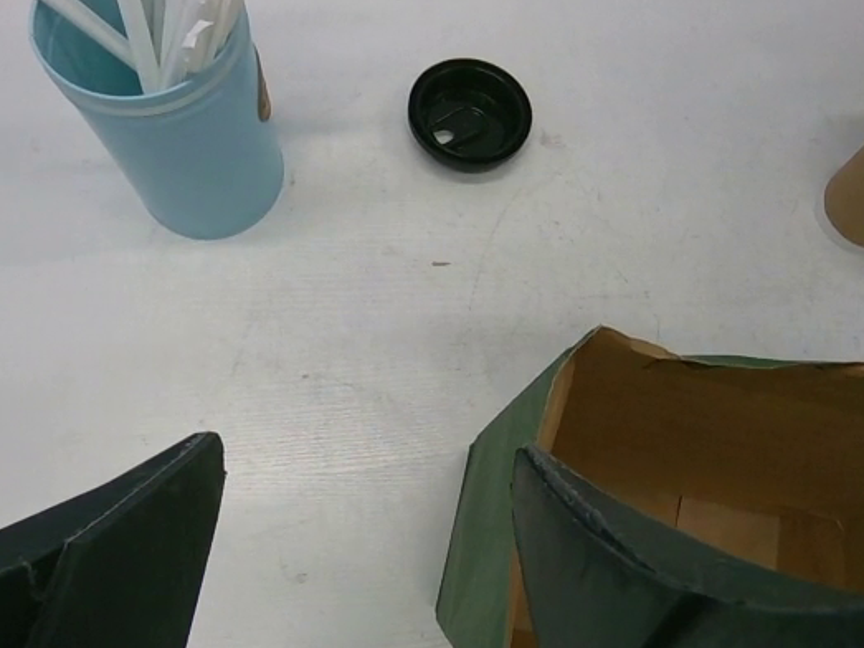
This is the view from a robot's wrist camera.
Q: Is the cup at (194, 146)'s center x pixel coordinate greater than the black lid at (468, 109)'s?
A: no
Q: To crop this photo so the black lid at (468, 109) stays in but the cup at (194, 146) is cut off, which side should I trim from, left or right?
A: left
